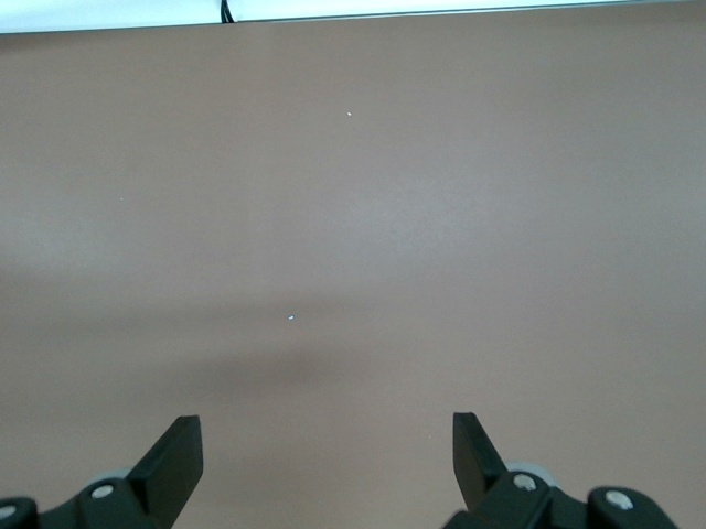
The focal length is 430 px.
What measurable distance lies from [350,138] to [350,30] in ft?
0.49

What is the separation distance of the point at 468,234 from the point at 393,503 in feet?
1.32

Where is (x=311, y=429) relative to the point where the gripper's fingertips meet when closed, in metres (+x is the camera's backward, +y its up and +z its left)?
(-0.445, -0.174, 0.052)

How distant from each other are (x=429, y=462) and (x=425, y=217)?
35.1cm

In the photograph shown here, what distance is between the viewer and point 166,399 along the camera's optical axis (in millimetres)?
606

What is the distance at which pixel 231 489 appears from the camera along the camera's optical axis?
61.1 centimetres

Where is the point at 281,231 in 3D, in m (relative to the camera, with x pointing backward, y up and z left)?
(-0.598, 0.048, 0.103)

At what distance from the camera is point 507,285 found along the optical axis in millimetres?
603

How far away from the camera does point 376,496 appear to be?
61.3 cm

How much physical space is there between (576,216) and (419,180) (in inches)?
8.97

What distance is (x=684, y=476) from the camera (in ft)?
2.01

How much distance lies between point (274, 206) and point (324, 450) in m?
0.35

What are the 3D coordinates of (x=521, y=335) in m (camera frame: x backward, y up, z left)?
(-0.606, -0.099, -0.235)

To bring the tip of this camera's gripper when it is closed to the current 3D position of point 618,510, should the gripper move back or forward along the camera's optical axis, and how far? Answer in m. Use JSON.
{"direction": "back", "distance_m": 0.072}

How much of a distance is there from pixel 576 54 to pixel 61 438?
2.989ft

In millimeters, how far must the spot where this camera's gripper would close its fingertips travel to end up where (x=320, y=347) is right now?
446

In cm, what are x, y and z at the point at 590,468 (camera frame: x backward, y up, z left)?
(-61.3, -29.4, -34.0)

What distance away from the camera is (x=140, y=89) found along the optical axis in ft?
1.94

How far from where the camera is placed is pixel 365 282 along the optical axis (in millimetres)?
602

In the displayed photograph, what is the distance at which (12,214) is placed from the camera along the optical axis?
595 mm

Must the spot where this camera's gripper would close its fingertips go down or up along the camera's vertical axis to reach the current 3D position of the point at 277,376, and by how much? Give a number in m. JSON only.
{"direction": "down", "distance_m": 0.097}

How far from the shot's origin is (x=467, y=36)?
1.938 ft
